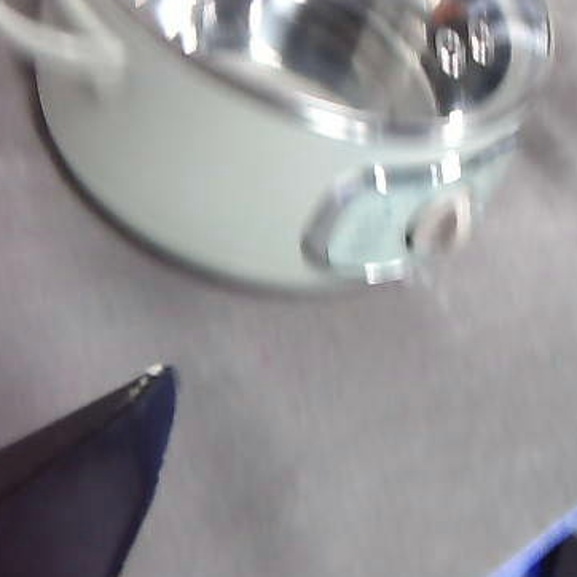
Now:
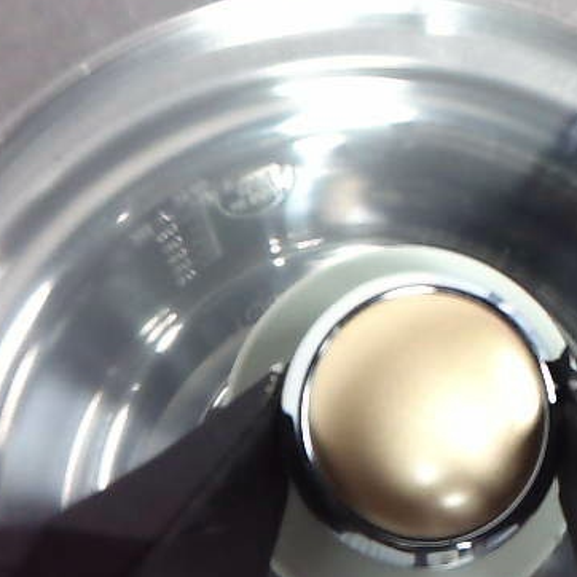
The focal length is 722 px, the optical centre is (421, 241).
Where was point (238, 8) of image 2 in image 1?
out of view
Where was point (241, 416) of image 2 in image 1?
on the gripper
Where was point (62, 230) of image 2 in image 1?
out of view
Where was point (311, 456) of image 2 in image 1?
out of view
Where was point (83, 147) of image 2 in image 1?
out of view
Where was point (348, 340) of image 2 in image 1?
out of view
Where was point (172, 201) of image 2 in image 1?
out of view
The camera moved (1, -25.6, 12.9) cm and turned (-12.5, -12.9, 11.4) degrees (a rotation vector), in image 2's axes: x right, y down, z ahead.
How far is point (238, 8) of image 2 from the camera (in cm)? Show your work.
Match in image 1: out of view, so can't triangulate
Depth ≈ 20.1 cm
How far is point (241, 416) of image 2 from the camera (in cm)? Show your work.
Match in image 1: it moves with the camera, so can't triangulate
Depth ≈ 10.7 cm
